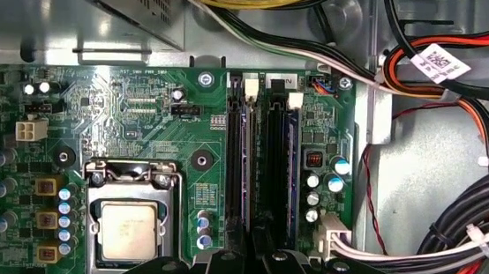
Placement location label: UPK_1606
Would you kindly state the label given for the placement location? The placement location label is UPK_1606.
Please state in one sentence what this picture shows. The picture shows the inside of a computer case, with a green motherboard, a processor in its socket, memory slots and bundles of cables.
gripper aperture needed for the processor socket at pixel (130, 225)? about 32 millimetres
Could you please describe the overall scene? The scene is an overhead view into an open metal computer case containing a green circuit board. A processor sits in a metal-framed socket toward the lower left, and memory slots stand near the middle. Black, orange, red and white cables run along the top and the right side of the case.
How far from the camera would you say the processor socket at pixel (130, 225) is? about 184 millimetres
